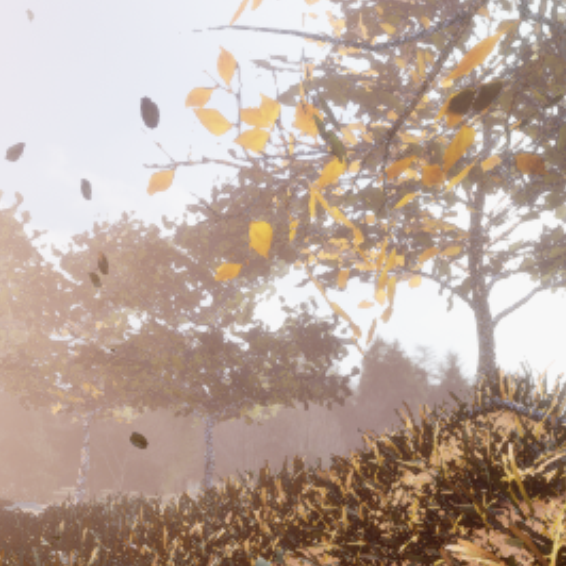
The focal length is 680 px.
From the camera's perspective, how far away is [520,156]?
1724 cm

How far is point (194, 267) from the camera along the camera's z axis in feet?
125

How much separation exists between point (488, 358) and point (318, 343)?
8.34m

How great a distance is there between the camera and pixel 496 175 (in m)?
30.4

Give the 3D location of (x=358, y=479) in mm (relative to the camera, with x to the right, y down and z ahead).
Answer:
(1536, 4225, 14237)

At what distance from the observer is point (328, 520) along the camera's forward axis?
12.6 meters

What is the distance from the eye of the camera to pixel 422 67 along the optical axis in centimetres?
2723

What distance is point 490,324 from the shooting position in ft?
115

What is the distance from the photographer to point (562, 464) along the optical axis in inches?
399

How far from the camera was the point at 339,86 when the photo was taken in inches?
1142

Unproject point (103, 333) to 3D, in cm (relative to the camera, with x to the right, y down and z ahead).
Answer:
(-1460, 421, 5335)

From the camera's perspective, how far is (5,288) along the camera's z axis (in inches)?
1696

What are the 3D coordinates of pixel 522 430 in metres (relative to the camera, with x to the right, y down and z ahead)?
(4.05, 2.68, 12.29)
